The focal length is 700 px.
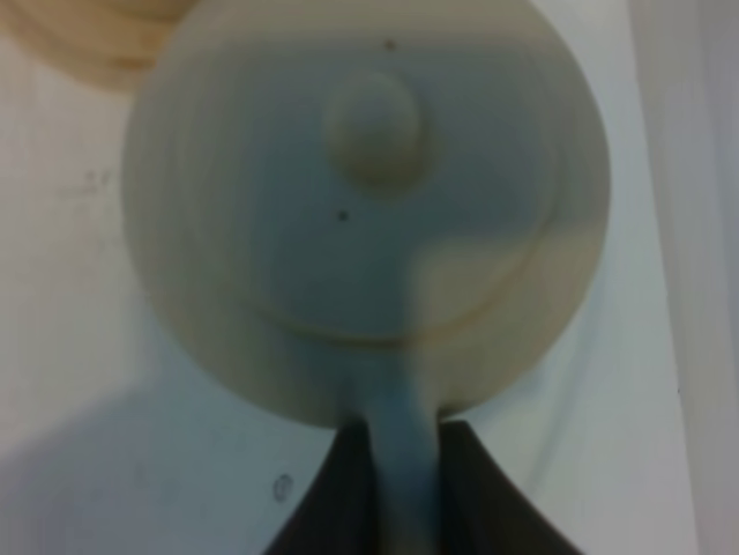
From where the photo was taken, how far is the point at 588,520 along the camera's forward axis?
0.934 feet

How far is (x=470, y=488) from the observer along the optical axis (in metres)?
0.092

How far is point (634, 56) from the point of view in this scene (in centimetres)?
29.4

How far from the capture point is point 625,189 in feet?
0.966

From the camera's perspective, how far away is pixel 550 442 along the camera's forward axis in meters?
0.268

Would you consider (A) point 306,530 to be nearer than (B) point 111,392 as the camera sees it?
Yes

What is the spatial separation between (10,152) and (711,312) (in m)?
0.306

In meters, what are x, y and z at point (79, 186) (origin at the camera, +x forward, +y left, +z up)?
(0.163, 0.067, 0.021)

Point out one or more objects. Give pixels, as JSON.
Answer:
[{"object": "brown teapot", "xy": [370, 197]}]

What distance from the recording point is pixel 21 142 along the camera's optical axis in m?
0.155

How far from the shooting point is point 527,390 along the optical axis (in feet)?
0.850

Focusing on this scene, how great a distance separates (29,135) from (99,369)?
0.180 feet

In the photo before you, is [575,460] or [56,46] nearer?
[56,46]

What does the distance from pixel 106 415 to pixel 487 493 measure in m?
0.109

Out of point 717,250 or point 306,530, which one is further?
point 717,250

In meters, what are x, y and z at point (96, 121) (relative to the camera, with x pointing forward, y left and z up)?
(0.165, 0.064, 0.036)

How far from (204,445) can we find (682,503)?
247mm

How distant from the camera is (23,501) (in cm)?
15.6
